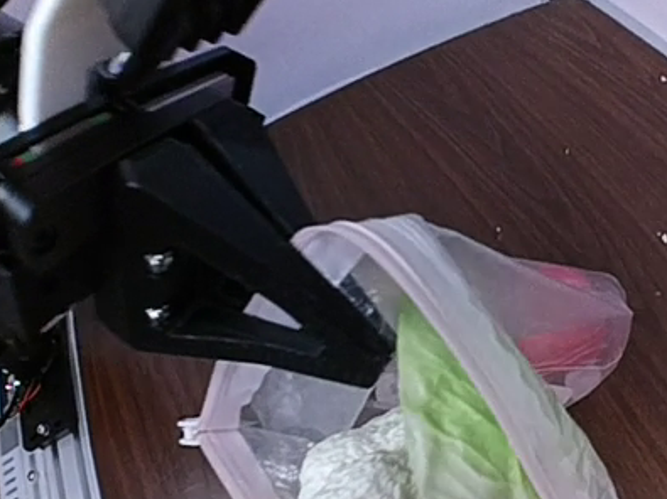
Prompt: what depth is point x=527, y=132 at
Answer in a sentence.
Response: That's 526 millimeters.

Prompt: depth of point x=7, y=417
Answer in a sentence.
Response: It's 507 millimeters away.

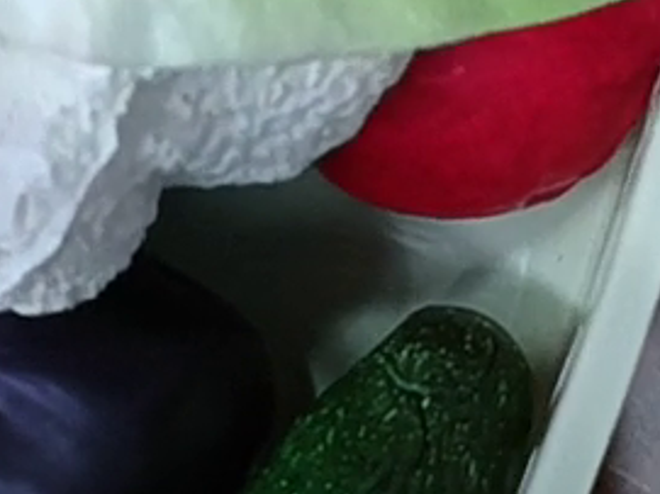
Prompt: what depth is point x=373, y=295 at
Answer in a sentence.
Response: That's 162 millimeters.

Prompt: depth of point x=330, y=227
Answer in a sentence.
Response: It's 170 millimeters away.

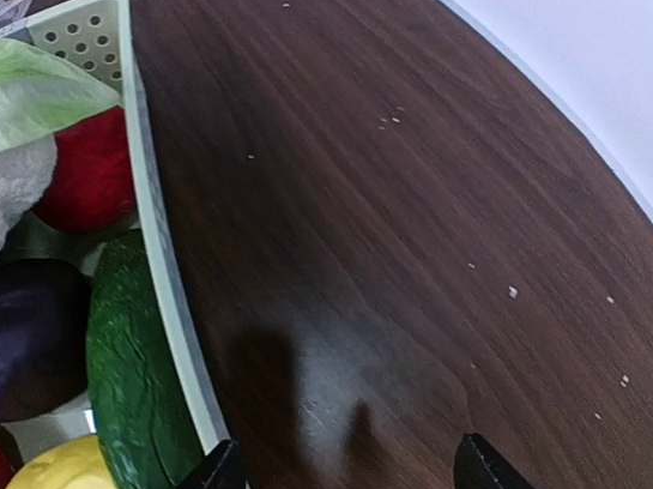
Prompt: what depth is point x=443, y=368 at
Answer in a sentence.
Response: That's 212 millimeters.

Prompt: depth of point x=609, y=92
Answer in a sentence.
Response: It's 269 millimeters away.

